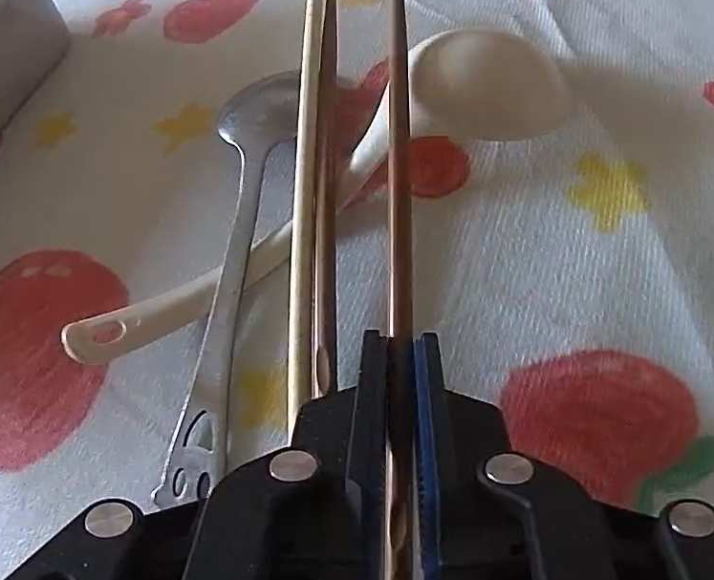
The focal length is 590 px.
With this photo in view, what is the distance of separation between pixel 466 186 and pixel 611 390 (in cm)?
7.1

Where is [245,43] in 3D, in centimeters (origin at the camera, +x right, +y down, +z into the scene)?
(-4.8, -10.1, 22.6)

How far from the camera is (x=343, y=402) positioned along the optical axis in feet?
0.337

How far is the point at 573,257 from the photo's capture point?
0.146 meters

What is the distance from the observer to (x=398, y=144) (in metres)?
0.148

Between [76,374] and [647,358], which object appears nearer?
[647,358]

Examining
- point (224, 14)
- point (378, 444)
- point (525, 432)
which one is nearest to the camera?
point (378, 444)

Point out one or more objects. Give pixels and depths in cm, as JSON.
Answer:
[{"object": "dark brown chopstick", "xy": [399, 175], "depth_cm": 14.5}, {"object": "metal spoon", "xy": [236, 251], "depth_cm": 16.7}, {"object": "white ladle spoon", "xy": [480, 84], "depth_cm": 15.4}, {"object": "pale chopstick", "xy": [305, 175], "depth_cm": 16.2}]

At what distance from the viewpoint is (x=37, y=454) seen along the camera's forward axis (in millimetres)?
152

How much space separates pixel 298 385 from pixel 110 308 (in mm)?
73

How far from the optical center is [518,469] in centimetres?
8.2

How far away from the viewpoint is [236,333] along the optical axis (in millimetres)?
158

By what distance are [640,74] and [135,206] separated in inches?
7.04

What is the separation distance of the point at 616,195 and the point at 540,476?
10.0 cm

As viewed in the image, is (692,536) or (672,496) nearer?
(692,536)

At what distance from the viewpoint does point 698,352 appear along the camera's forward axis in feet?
0.410

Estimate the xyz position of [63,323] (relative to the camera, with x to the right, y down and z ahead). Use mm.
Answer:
(-95, 13, 174)

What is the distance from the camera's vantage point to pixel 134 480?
5.63 inches
